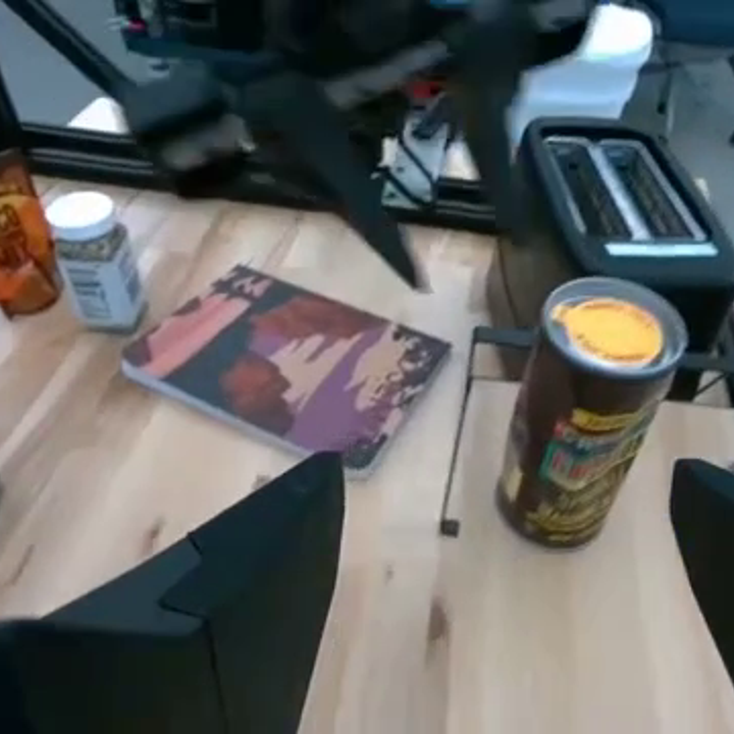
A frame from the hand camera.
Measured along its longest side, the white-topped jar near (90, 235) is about 11 centimetres.
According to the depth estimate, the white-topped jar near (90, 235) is 47 centimetres from the camera.
